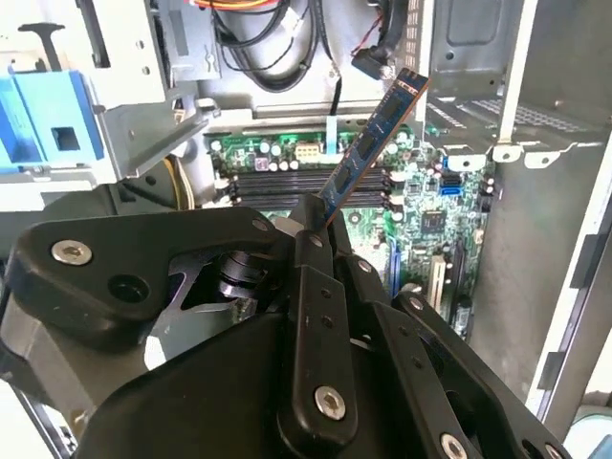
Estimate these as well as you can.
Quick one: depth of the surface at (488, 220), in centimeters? Estimated at 34.6 cm.
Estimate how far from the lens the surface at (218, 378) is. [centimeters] About 6.6 cm from the camera.
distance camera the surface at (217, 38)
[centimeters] 24.8 cm from the camera.
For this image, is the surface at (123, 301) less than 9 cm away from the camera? Yep
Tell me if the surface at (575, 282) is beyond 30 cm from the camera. Nope
